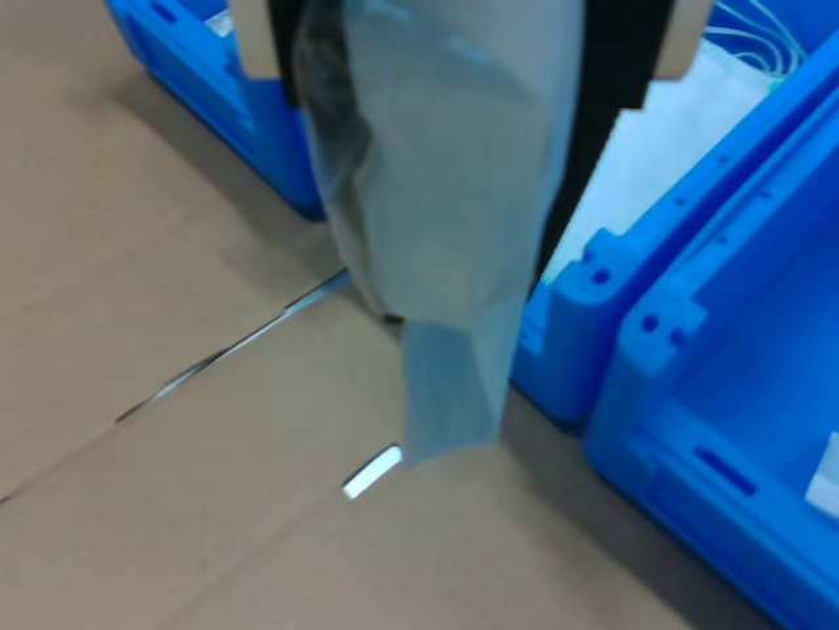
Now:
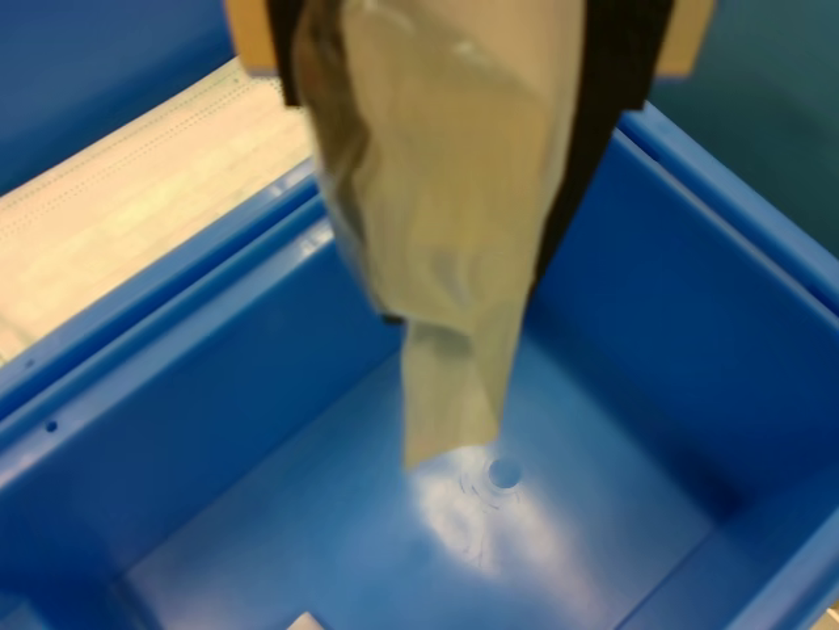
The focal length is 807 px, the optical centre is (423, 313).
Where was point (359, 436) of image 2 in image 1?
[818, 294]
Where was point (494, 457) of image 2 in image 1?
out of view
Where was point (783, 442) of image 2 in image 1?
out of view
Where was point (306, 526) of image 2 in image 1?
[798, 369]
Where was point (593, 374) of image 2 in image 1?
out of view
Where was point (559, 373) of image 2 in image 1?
out of view
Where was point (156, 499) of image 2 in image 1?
[718, 326]
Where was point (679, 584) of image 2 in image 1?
out of view
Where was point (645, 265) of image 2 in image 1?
out of view
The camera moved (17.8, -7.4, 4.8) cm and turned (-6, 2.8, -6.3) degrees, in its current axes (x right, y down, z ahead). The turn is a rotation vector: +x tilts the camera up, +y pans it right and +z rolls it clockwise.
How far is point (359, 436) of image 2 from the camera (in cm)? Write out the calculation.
Same point in image 1: (818, 294)
Lens distortion: small
With the camera's turn undone = (818, 294) rotated by (6, -2.8, 6.3) degrees = (776, 251)
Disparity in x = 776 − 359 = 417 px
Pixels from centre = 776 − 423 = 353 px
Depth = (focal length × move right − pixels from centre × move ahead) ÷ disparity = (807 × 17.8 − 353 × 4.8) ÷ 417 = (14364.6 − 1694.4) ÷ 417 = 12670.2 ÷ 417 = 30.4 cm
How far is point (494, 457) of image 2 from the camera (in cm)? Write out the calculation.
Same point in image 1: out of view, so can't triangulate
Depth by eye ≈ 30.6 cm
